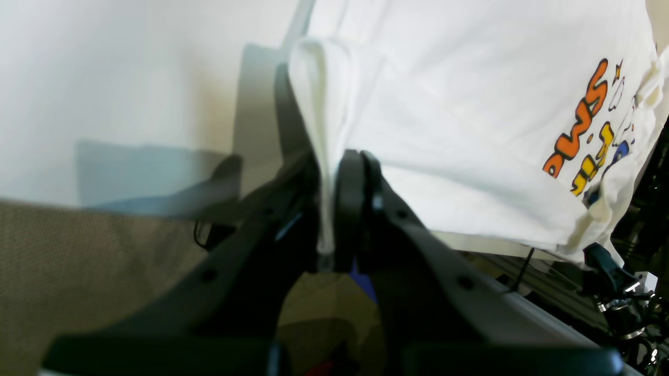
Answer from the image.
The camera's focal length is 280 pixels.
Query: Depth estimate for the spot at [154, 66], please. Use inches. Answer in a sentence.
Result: I'd estimate 4.0 inches.
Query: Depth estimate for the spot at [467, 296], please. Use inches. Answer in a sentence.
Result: I'd estimate 2.4 inches.
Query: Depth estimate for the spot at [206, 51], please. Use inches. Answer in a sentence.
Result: I'd estimate 4.2 inches.
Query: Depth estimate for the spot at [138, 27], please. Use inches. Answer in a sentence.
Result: I'd estimate 3.7 inches.
